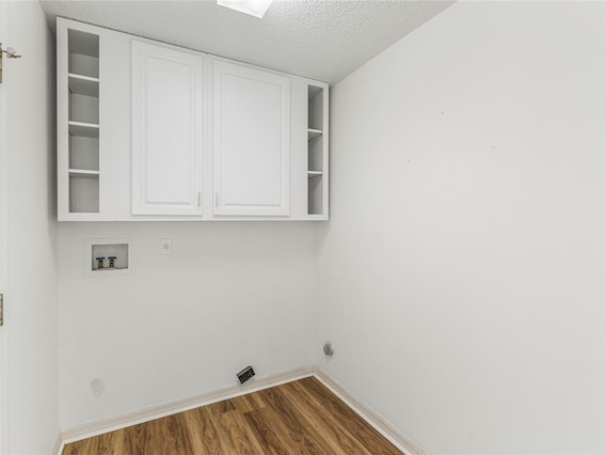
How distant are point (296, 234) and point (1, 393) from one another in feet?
6.23

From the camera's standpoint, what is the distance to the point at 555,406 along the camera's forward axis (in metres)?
1.21

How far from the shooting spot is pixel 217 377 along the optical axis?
2.40 metres

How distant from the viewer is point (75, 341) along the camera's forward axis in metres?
1.99

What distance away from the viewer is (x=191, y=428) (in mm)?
2063

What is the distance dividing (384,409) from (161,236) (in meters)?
1.83

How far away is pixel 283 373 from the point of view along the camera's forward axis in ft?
8.64

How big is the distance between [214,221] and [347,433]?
5.33 ft

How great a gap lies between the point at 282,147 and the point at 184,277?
1136mm

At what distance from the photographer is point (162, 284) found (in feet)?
7.26

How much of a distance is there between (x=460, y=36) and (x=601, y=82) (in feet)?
2.25

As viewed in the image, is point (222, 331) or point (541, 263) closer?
point (541, 263)

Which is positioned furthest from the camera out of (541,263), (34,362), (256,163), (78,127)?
(256,163)

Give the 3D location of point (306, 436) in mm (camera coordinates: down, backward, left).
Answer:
(1283, -2000, -24)

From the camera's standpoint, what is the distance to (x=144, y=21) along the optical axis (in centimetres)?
175

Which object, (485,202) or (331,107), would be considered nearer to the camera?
(485,202)

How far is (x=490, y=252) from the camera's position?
144 centimetres

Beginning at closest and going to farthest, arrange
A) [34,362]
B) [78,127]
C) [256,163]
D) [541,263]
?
1. [541,263]
2. [34,362]
3. [78,127]
4. [256,163]

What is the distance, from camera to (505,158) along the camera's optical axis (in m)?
1.37

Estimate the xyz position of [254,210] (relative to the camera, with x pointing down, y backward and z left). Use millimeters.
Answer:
(-112, -2221, 329)

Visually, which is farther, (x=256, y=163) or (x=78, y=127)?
(x=256, y=163)

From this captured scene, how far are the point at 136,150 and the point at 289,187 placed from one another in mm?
992

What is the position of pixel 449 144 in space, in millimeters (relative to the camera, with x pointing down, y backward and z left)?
(-414, -1615, -735)
